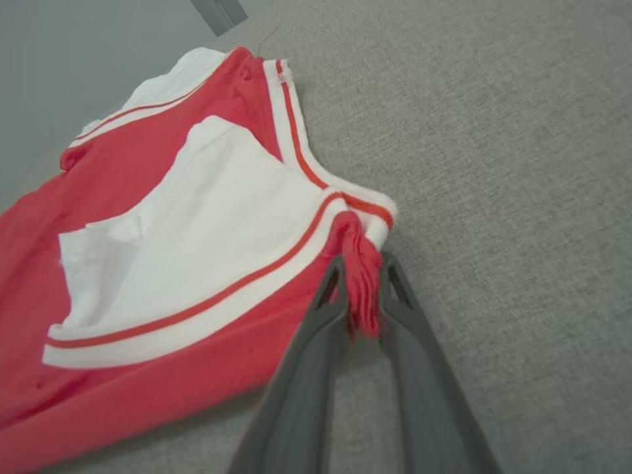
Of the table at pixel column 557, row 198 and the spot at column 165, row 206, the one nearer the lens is the table at pixel column 557, row 198.
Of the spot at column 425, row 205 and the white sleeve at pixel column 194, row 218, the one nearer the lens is the spot at column 425, row 205.
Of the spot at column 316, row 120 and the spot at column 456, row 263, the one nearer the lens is the spot at column 456, row 263.
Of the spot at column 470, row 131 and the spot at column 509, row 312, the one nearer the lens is the spot at column 509, row 312.
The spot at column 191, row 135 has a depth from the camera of 0.200 meters.
